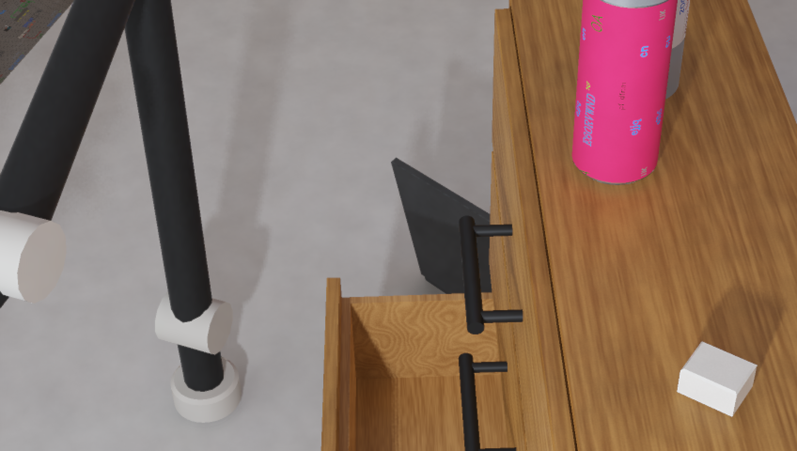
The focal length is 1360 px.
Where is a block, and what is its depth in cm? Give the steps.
Position in the image: (716, 379)
Endpoints: (685, 364), (747, 392)
Apparent span = √((747 - 685)² + (392 - 364)²) = 68 px
Physical span ≈ 3.3 cm
Depth = focal length × physical span / apparent span = 1360 × 3.3 / 68 = 66.0 cm
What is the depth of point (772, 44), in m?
1.909
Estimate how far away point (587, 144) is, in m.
0.819
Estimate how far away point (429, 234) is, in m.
1.466
